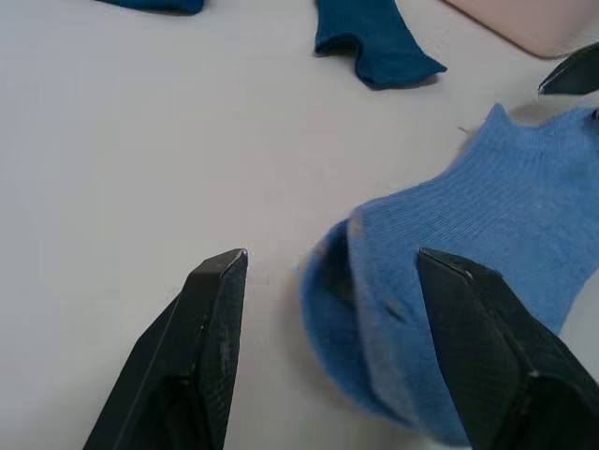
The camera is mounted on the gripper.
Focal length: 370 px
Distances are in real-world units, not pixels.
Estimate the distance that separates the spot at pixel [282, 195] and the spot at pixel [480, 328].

About 10.0 cm.

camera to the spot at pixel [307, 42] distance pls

I'd estimate 25.0 cm.

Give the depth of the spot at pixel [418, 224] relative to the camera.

Around 13.7 cm.

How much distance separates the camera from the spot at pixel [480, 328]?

Looks like 6.7 cm.

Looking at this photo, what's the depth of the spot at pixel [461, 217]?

15.3 cm or so.

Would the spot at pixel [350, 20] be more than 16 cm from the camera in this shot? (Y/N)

Y

